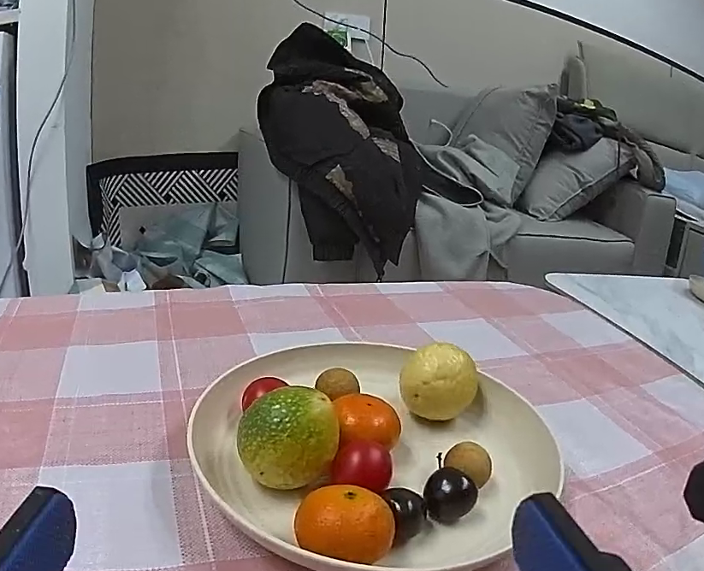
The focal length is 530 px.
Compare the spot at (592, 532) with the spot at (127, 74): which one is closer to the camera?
the spot at (592, 532)
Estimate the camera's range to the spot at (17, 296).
115.5 centimetres
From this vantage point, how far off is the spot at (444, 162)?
140.0 centimetres
